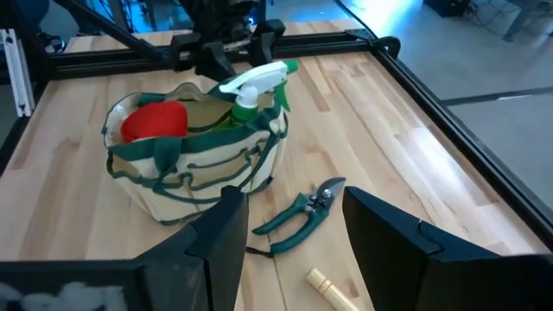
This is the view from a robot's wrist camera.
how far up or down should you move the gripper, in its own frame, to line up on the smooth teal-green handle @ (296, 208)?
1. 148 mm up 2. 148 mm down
2
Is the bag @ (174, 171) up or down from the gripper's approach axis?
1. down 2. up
1
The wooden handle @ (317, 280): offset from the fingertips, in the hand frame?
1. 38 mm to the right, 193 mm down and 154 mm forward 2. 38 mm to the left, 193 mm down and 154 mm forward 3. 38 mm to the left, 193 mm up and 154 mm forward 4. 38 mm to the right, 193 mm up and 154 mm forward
1
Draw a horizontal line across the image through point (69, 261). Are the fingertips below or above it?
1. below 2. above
2
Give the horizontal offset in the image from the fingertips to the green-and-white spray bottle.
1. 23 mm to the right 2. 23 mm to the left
2
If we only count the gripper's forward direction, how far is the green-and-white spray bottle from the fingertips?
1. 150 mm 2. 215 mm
2
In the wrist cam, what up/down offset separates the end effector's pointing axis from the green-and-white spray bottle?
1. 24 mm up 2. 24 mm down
1
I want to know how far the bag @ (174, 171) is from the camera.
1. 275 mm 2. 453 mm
1
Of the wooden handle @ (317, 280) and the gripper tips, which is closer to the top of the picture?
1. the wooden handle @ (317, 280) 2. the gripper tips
2
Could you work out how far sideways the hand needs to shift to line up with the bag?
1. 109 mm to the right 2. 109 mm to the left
2
